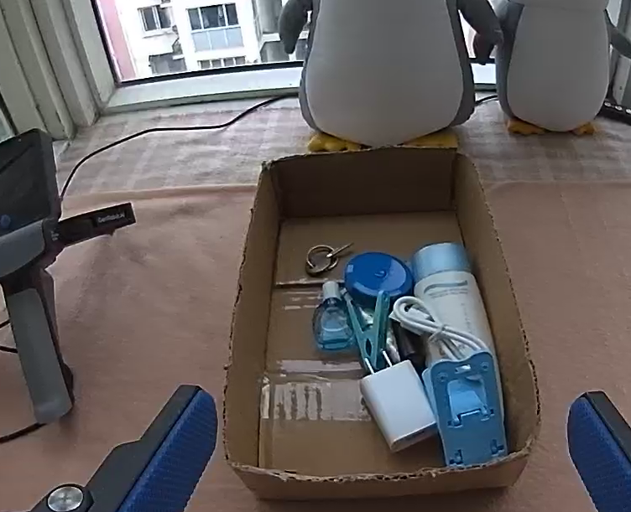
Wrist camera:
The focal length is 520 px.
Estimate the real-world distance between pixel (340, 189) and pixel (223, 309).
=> Roughly 5.6 inches.
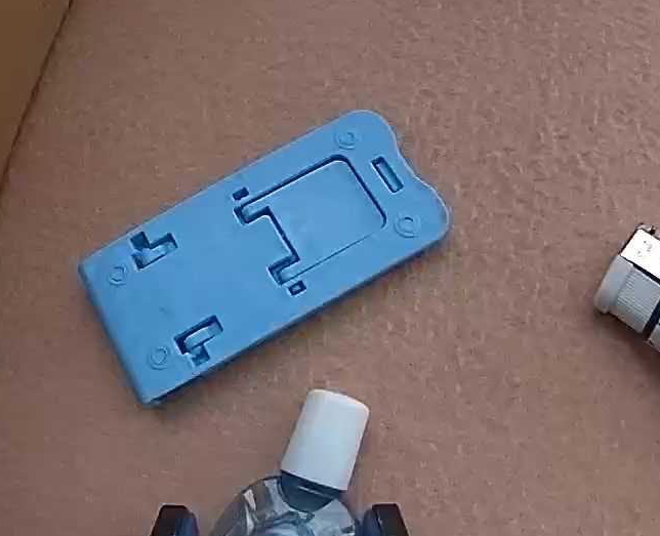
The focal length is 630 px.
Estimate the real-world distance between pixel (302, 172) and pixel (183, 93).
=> Roughly 1.6 inches.
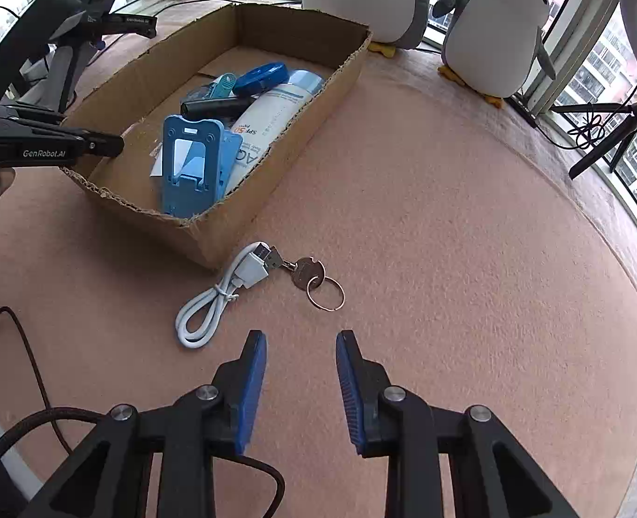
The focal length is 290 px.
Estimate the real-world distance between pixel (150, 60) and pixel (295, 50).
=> Roughly 6.2 inches.
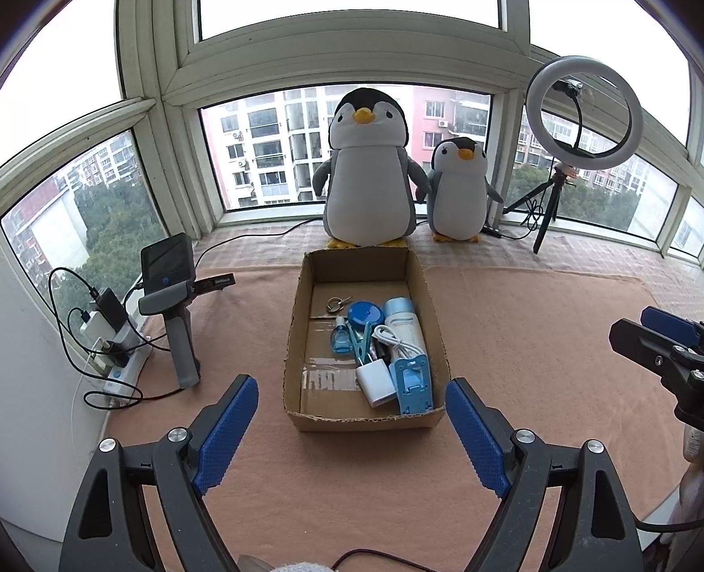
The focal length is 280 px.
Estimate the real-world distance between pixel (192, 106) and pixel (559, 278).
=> Roughly 34.1 inches.
